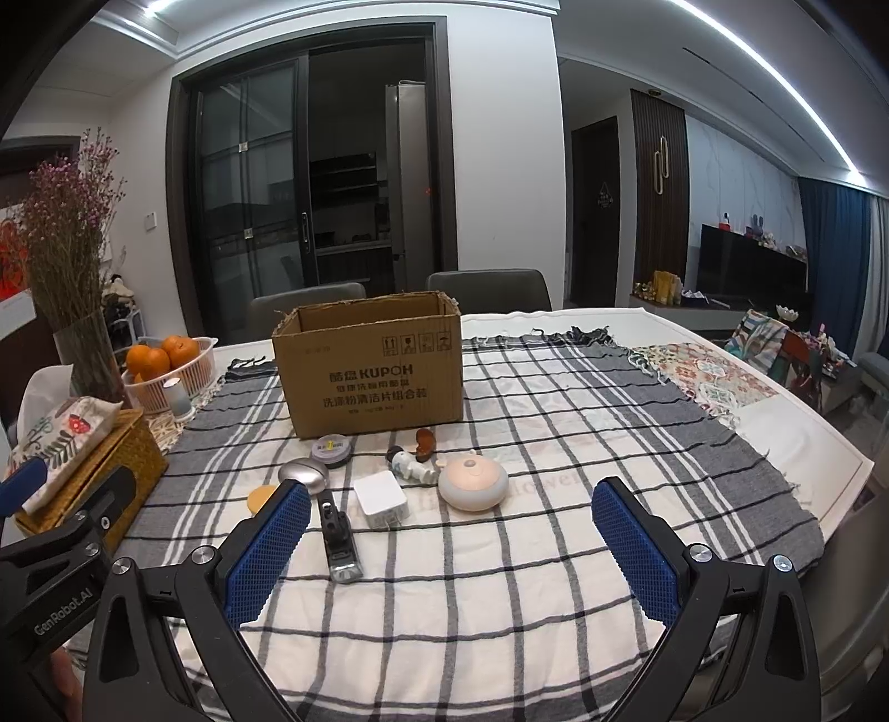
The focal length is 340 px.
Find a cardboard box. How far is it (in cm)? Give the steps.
Pixel: (371, 364)
Edge pixels: (279, 374), (461, 354)
Size in pixels = √((461 - 279)² + (374 - 354)²) = 183 px
Real size ≈ 22.5 cm
Distance from the camera = focal length · real size / size in pixels = 340 · 22.5 / 183 = 41.8 cm
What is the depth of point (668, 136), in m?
1.97
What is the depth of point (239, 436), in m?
0.44
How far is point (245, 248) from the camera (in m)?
1.51
